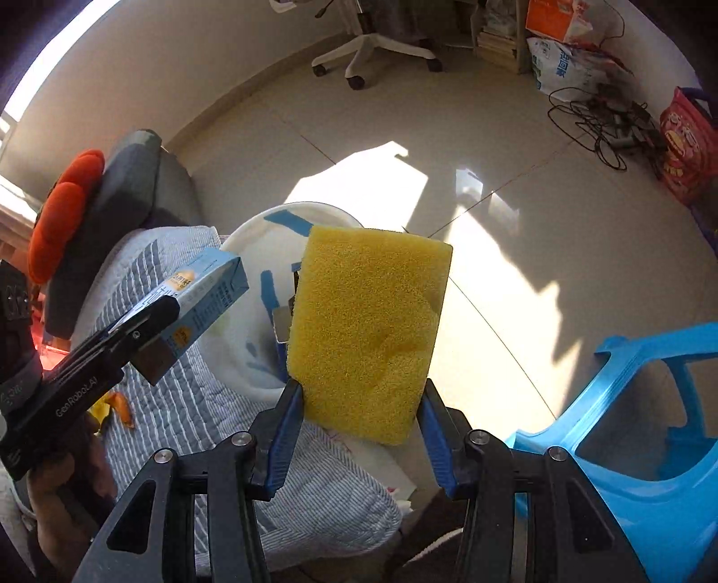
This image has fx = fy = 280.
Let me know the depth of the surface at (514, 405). 0.418 metres.
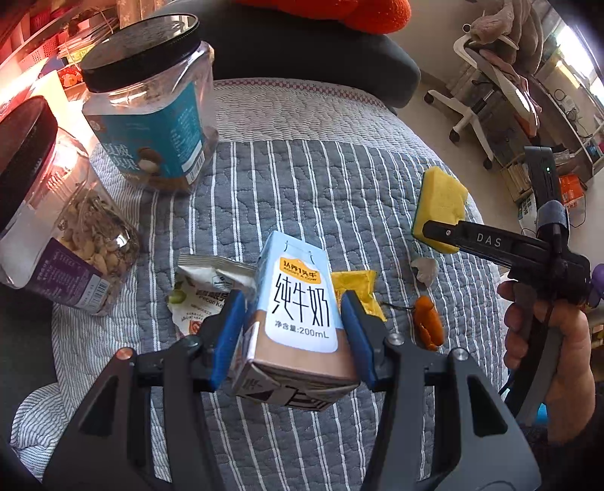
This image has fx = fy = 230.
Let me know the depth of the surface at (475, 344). 0.229 metres.
